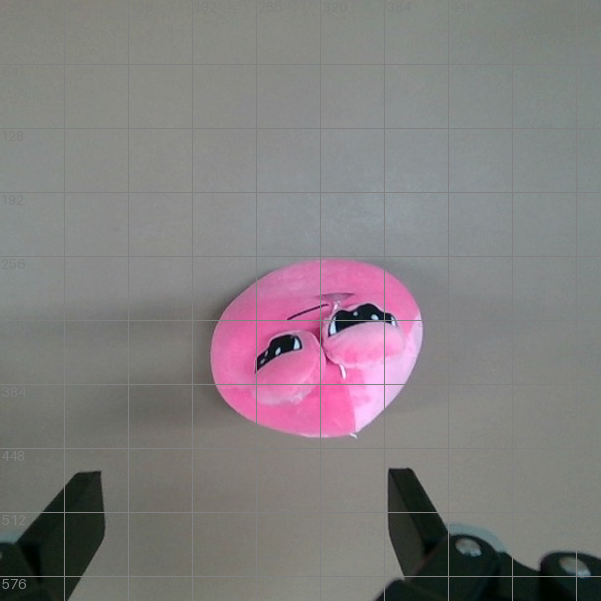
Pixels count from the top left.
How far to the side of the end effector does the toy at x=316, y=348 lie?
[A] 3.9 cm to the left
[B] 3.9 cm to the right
B
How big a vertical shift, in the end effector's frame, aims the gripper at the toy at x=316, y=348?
0.7 cm up
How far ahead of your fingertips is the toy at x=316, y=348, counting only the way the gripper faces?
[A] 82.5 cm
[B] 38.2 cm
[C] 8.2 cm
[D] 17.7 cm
D
